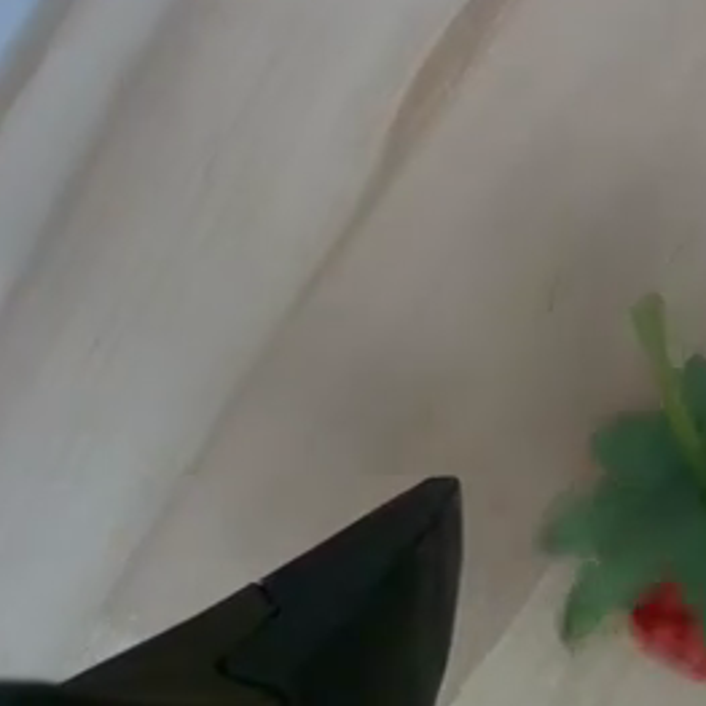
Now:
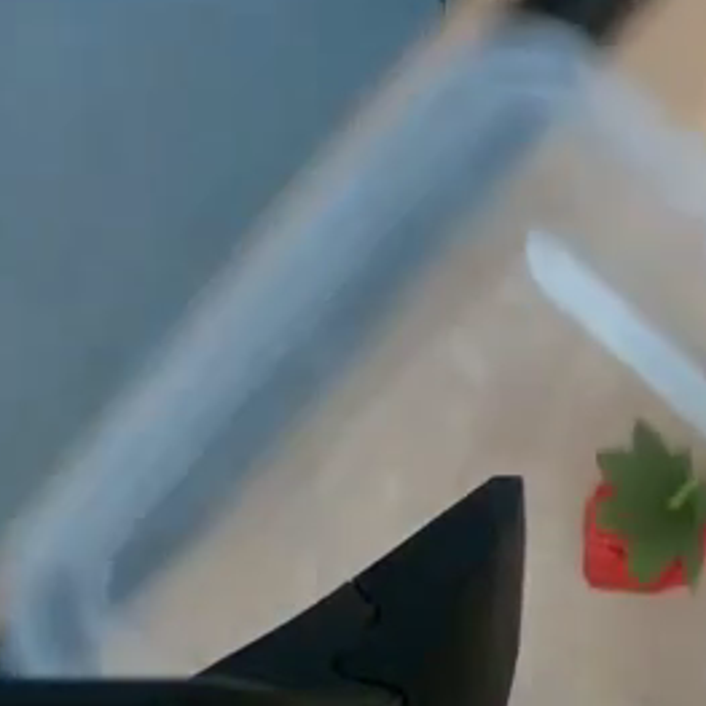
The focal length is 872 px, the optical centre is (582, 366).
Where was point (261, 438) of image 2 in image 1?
out of view
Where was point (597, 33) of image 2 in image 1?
out of view
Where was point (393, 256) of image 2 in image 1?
out of view
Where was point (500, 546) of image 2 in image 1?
on the gripper
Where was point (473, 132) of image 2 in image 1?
out of view
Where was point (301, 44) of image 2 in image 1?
out of view
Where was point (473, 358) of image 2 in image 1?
out of view
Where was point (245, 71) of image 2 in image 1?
out of view
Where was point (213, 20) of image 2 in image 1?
out of view
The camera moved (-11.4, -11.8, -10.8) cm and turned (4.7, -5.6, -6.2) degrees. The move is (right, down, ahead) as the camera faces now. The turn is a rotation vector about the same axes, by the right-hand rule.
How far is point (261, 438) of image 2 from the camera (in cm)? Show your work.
Match in image 1: out of view, so can't triangulate
Depth ≈ 24.6 cm
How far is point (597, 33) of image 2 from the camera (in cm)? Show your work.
Match in image 1: out of view, so can't triangulate
Depth ≈ 23.4 cm
